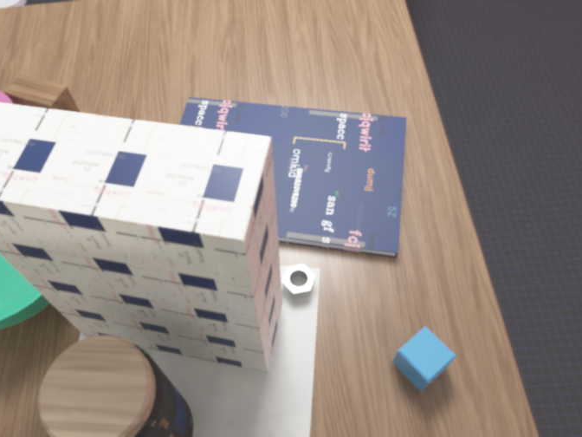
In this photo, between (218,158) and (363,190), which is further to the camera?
(363,190)

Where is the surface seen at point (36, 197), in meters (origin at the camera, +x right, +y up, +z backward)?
(-0.127, 0.011, -0.257)

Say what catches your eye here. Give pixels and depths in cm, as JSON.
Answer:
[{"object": "nut", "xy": [298, 272], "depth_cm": 47.5}, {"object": "cube", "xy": [423, 358], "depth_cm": 41.1}, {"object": "box", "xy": [132, 226], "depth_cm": 25.2}, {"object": "jar", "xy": [111, 394], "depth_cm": 29.6}]

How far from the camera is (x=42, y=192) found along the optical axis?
25.9cm

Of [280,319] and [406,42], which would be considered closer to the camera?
[280,319]

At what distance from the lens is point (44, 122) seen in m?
0.283

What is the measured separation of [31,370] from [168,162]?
0.926ft

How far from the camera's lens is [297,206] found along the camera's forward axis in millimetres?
509

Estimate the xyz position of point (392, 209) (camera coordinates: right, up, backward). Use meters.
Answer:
(0.096, 0.009, -0.506)

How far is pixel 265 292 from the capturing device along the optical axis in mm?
345

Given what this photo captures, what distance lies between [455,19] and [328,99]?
1562 mm

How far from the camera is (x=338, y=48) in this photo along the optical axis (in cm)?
63.7

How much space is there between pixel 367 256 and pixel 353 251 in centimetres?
1.3

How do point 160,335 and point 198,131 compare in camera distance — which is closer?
point 198,131

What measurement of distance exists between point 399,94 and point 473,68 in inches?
53.42

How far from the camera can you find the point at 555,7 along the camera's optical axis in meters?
1.959

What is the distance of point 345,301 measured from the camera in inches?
18.48

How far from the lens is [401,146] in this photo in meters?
0.545
